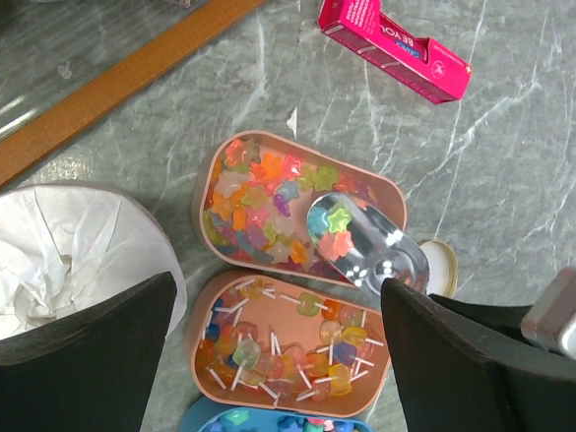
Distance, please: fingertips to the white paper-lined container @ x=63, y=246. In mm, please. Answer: 103 mm.
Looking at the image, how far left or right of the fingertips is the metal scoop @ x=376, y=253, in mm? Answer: Right by 72 mm.
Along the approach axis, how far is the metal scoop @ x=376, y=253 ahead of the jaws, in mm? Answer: 104 mm.
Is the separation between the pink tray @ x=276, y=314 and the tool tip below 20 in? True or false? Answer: True.
